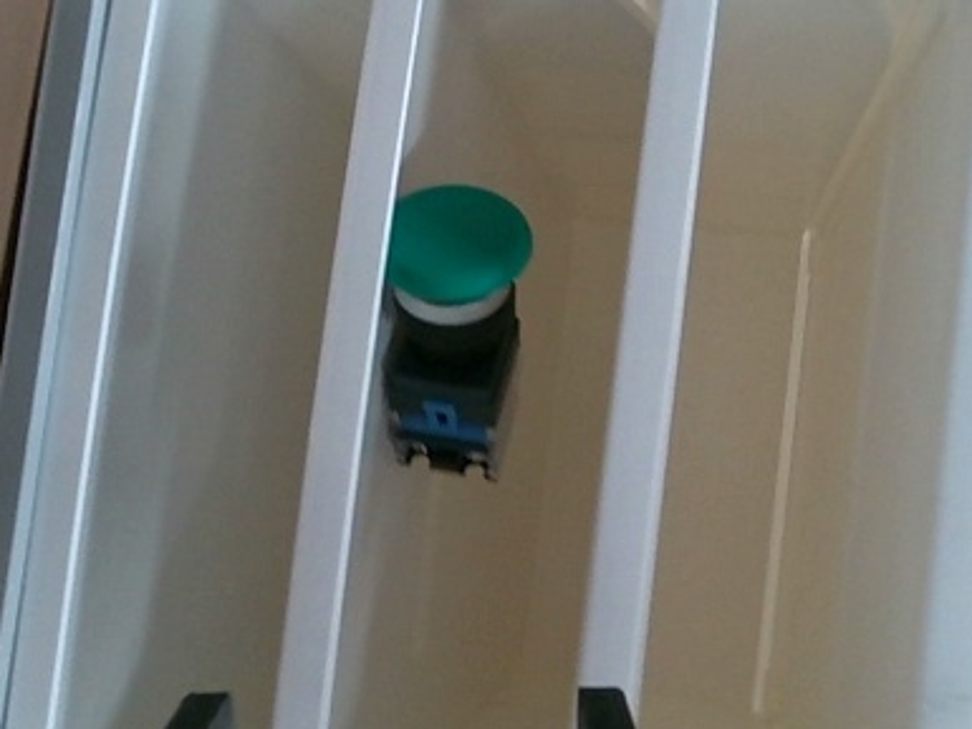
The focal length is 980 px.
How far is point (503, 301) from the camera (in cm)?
23.8
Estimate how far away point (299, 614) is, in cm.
21.7
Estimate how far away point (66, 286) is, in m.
0.23
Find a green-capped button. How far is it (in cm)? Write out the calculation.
Pixel: (458, 243)
Edges: (392, 244), (531, 244)
Size in pixels = 531 - 392 = 139 px
Actual size ≈ 3.3 cm
Distance from the camera = focal length · actual size / size in pixels = 980 · 3.3 / 139 = 23.3 cm
